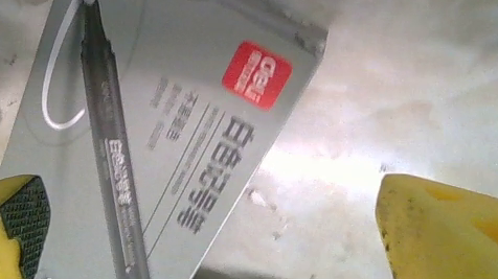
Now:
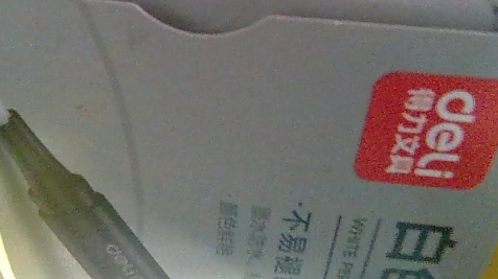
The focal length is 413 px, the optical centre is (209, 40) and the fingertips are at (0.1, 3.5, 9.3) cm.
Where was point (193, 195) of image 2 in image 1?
[152, 68]
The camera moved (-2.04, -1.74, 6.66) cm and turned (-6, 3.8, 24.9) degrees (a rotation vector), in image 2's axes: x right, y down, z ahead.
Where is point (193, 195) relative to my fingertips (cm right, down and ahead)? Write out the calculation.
Same point in image 1: (152, 68)
Lens distortion: small
Corrected for the turn = (152, 68) rotated by (6, -3.8, -24.9) degrees = (133, 54)
Disparity in y = 54 - 195 = -141 px
Pixels from centre = 54 - 40 = 14 px
Depth = (focal length · move down - pixels from centre · move ahead) / disparity = (413 · (-1.74) - 14 · 6.66) / (-141) = (-718.62 - 93.24) / (-141) = -811.86 / (-141) = 5.8 cm
Right of the camera = (x - centre x) · depth / focal length = (193 - 209) · 5.8 / 413 = -0.2 cm
Down from the camera = (y - centre y) · depth / focal length = (195 - 40) · 5.8 / 413 = 2.2 cm
From the fingertips = (right, down, depth) - fingertips = (-0.2, 2.2, 5.8) - (0.1, 3.5, 9.3) = (-0.3, -1.3, -3.5) cm
Would closing now pinch that exact spot? no
